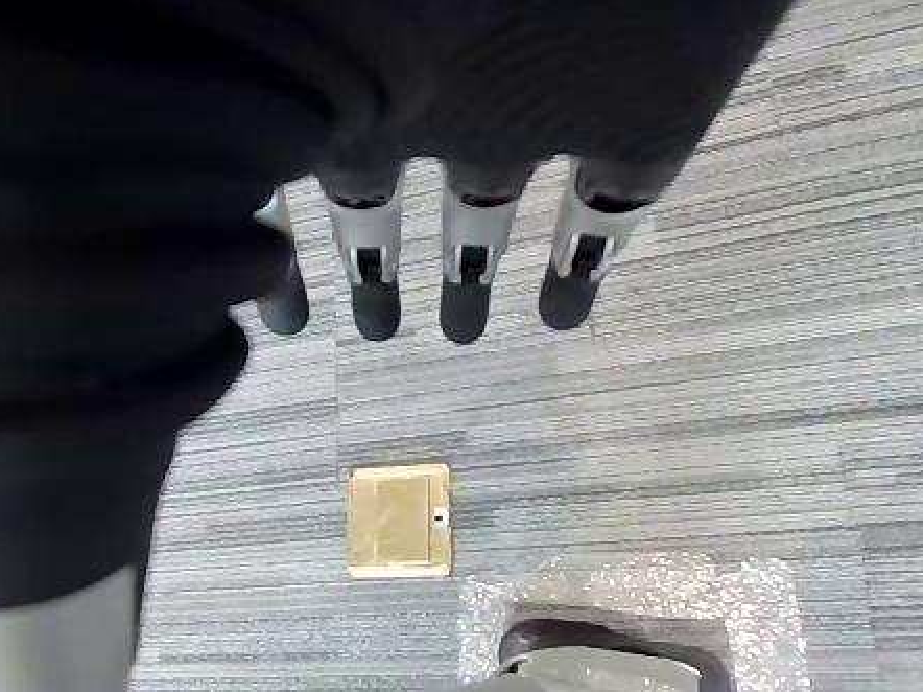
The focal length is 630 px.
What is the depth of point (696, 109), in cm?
8.2
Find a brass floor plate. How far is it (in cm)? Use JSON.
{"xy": [401, 521], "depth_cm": 64.6}
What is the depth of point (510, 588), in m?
0.606
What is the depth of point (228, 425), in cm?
74.2
